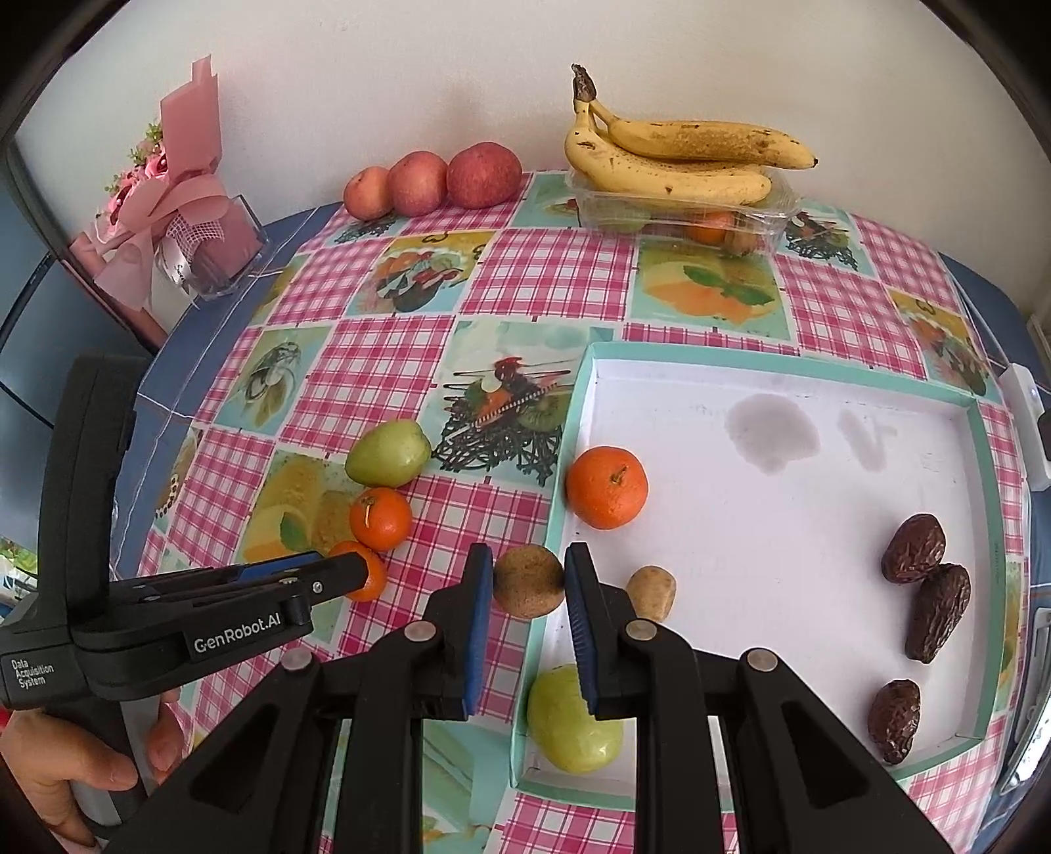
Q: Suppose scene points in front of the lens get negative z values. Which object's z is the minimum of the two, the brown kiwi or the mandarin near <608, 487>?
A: The mandarin.
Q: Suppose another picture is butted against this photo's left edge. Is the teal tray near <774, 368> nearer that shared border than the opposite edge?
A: No.
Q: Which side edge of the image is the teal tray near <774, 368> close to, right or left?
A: Right.
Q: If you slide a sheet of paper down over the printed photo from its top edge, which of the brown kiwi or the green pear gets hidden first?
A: The brown kiwi.
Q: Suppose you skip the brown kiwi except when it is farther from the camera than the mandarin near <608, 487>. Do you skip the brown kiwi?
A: Yes.
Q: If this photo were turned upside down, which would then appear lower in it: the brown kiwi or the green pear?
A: The brown kiwi.
